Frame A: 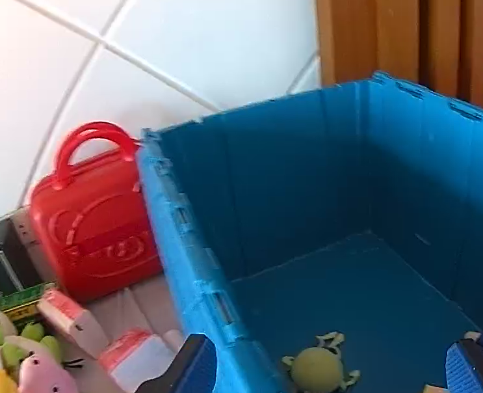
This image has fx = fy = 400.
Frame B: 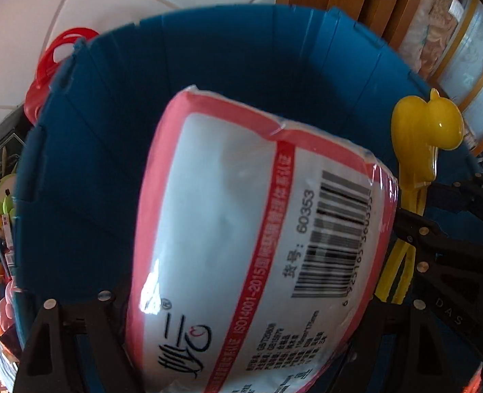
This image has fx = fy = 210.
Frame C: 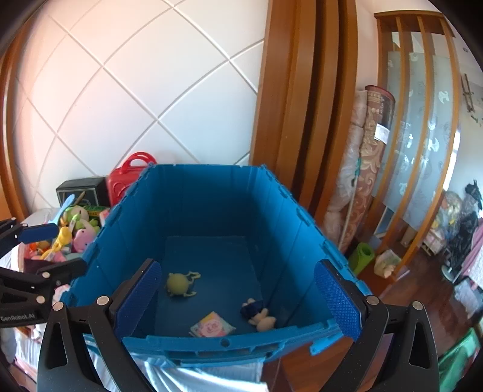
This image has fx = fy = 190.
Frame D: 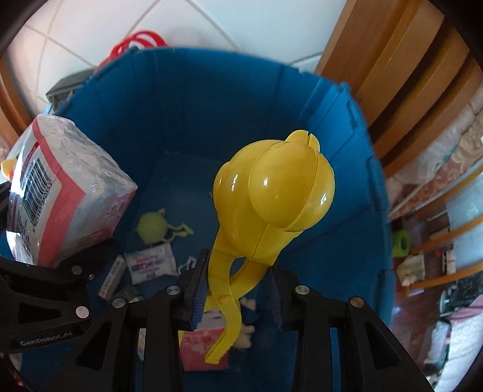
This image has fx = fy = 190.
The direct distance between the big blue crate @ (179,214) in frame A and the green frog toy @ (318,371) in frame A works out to 27.9 cm.
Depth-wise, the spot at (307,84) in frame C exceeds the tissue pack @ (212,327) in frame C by 25.0 cm.
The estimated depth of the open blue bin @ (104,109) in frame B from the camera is 19.9 cm.
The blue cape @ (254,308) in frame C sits 43.2 cm from the camera.
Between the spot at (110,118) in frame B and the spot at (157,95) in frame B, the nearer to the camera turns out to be the spot at (110,118) in frame B.
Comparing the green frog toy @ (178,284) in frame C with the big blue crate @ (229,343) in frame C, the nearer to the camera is the big blue crate.
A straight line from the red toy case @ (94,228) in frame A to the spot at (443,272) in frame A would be 57.0 cm long.
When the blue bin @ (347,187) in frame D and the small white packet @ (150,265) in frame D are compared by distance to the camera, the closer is the blue bin.
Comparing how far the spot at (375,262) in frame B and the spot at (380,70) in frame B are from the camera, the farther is the spot at (380,70) in frame B.
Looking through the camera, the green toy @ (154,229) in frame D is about 34.2 cm away.
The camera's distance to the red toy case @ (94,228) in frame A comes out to 64.5 cm.
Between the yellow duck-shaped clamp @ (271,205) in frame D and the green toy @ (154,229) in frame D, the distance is 32.8 cm.
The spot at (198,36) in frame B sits 23.5 cm from the camera.
